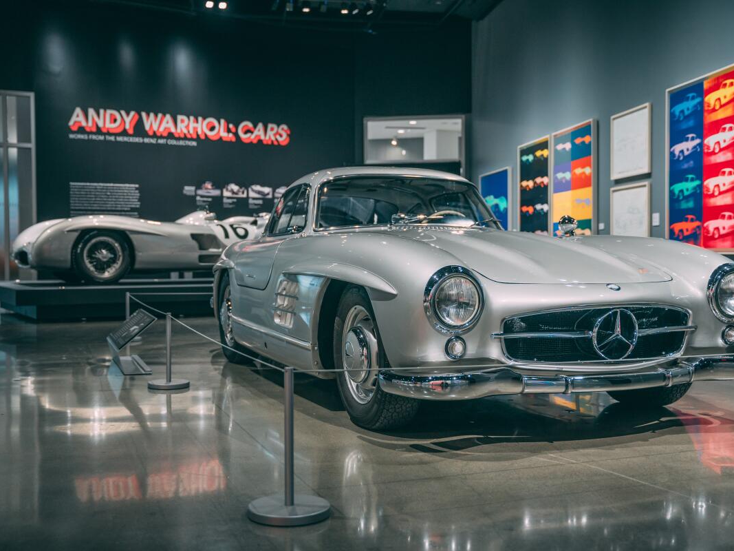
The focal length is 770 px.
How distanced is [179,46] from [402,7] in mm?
4157

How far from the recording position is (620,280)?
131 inches

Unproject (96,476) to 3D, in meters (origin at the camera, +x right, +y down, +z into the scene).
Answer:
(-1.00, 0.74, 2.85)

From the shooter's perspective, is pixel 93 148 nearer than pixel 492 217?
No

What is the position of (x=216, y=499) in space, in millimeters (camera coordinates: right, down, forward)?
(-503, 748, 2574)

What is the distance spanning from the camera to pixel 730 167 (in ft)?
24.2

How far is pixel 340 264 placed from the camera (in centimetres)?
357

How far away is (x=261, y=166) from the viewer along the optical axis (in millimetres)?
14837

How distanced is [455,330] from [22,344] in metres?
5.35

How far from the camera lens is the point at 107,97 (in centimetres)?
1375

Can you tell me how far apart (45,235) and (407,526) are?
7.72 m

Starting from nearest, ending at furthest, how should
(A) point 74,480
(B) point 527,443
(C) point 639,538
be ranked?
(C) point 639,538, (A) point 74,480, (B) point 527,443

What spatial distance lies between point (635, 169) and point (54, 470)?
7772 mm

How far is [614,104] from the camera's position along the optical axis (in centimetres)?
966

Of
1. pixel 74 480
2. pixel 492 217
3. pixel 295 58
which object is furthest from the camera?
pixel 295 58

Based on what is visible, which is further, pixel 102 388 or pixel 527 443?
pixel 102 388

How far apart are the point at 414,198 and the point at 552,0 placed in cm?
809

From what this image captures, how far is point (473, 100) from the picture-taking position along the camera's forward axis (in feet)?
48.6

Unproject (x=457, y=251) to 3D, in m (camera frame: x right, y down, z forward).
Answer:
(0.41, -0.11, 3.44)

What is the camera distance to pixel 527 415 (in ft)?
12.7

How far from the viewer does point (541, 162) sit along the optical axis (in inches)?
458

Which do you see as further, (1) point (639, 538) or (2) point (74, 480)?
(2) point (74, 480)

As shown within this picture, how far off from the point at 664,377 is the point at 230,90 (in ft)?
41.5
